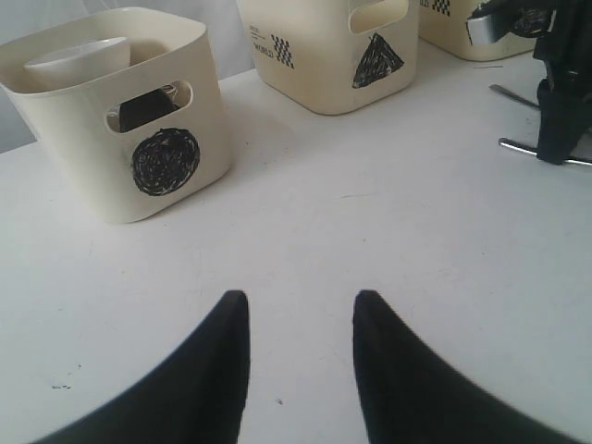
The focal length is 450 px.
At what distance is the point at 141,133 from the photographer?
0.385 m

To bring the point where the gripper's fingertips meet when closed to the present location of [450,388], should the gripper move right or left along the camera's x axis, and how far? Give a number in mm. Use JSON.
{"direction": "right", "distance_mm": 23}

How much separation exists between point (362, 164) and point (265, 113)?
0.190 metres

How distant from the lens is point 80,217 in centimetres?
46.8

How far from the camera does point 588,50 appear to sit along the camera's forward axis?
0.330 m

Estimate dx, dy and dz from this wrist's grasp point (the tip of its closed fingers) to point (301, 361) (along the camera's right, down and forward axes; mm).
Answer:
(2, 68, 165)

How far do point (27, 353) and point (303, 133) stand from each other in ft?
1.117

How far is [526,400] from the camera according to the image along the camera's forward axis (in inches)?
9.43

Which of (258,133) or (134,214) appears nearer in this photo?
(134,214)

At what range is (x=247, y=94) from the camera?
0.655 m

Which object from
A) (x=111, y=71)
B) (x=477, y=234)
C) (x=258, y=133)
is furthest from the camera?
(x=258, y=133)

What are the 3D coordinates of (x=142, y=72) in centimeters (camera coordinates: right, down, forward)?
(-11.8, -10.0, 35.6)

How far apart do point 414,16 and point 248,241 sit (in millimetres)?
314

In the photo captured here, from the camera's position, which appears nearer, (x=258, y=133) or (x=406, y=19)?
(x=406, y=19)

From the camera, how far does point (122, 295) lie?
1.189ft

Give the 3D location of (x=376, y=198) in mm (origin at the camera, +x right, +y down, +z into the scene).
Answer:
(73, -3, 408)

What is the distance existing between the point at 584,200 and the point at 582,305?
113 millimetres

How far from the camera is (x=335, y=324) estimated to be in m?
0.303

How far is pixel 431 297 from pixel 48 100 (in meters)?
0.310

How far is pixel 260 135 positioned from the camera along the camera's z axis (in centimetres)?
54.5

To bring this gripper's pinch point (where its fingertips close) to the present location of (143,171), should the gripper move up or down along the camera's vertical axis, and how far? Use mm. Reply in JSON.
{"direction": "up", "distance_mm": 59}

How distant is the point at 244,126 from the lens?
22.50 inches

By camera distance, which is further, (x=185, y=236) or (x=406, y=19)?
(x=406, y=19)

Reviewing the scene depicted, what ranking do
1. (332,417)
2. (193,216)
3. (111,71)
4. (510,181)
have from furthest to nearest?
(111,71) → (193,216) → (510,181) → (332,417)

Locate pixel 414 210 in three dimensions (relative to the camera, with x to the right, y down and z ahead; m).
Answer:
(0.102, 0.007, 0.385)

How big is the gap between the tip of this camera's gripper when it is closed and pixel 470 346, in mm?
193

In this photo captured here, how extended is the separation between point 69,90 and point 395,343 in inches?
12.72
